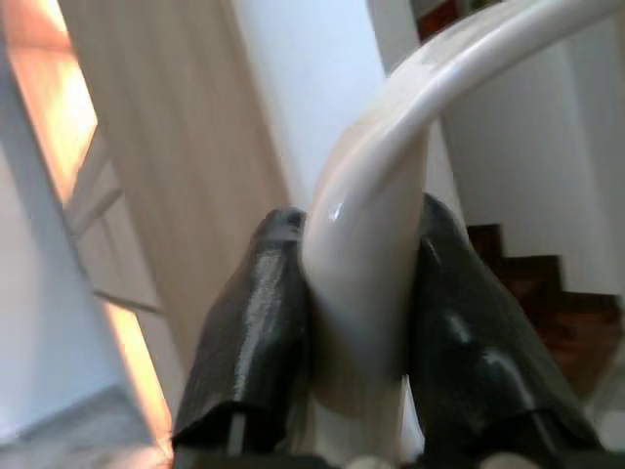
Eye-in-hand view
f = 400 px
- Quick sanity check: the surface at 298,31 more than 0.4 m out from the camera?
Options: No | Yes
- Yes
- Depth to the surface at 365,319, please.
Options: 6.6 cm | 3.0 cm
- 6.6 cm
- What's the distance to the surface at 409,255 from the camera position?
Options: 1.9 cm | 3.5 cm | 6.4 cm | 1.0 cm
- 6.4 cm
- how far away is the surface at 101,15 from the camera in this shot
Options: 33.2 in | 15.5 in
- 33.2 in
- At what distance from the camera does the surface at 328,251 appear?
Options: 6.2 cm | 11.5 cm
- 6.2 cm
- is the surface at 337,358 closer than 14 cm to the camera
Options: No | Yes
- Yes
